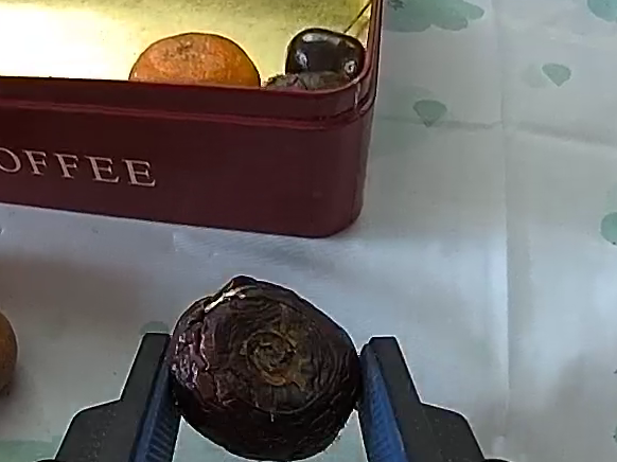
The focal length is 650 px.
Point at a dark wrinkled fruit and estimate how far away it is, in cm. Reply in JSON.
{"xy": [263, 370], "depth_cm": 10.8}
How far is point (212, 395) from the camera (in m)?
0.106
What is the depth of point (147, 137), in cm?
16.3
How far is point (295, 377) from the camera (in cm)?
10.8
